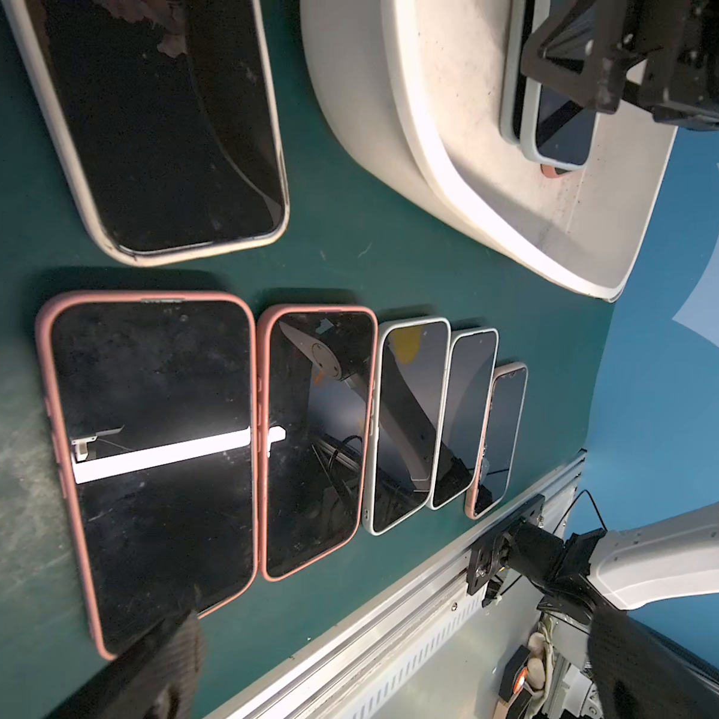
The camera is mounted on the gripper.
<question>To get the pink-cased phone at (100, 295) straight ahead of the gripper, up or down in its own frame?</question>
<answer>up</answer>
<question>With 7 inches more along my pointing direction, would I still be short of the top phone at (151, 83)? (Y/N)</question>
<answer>N.</answer>
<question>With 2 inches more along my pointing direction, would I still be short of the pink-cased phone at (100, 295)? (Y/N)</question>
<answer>Y.</answer>
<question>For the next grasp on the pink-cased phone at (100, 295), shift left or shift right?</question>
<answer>left</answer>
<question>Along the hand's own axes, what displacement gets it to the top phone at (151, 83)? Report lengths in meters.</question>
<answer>left: 0.080 / up: 0.112 / forward: 0.097</answer>
